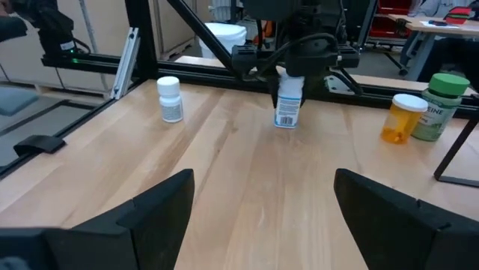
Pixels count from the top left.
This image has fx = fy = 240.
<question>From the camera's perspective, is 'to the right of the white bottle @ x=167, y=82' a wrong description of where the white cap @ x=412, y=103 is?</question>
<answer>no</answer>
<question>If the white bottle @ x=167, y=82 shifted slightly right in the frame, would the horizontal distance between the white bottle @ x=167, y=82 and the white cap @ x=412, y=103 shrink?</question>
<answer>yes</answer>
